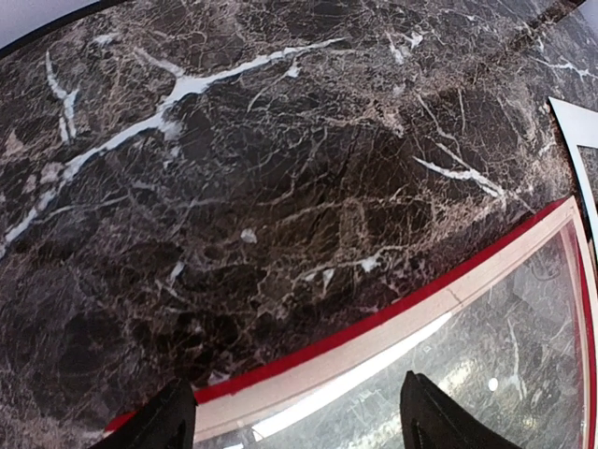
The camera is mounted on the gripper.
remaining gripper advance to the pane at column 505, row 357: 56 mm.
L/R offset from the jaws to the pane at column 505, row 357: 141 mm to the right.
